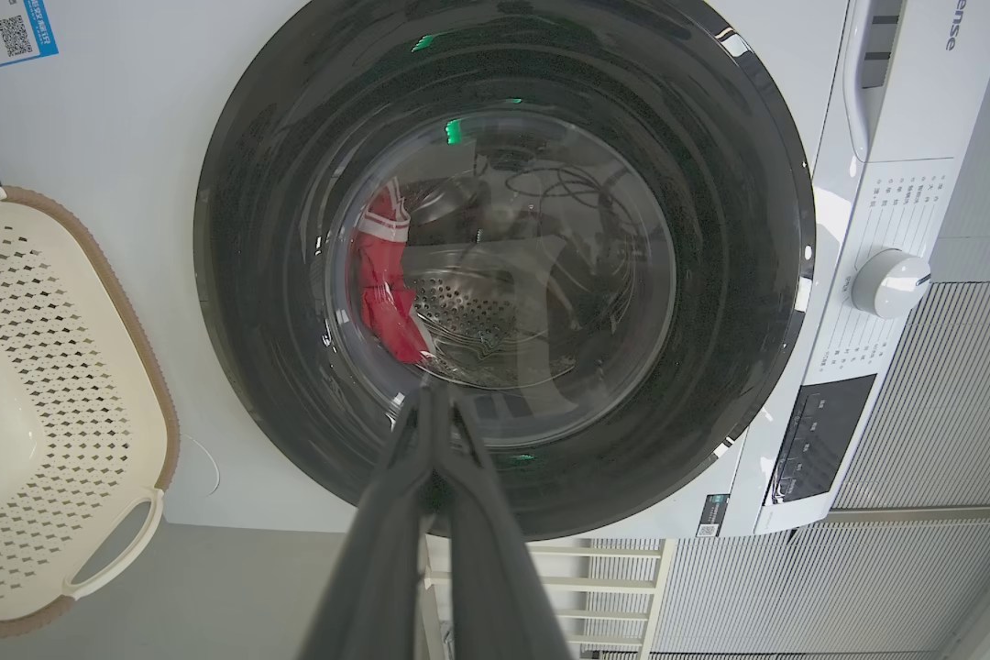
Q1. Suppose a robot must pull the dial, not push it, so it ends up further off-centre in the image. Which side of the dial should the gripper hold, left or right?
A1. right

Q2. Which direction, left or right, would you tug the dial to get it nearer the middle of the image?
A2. left

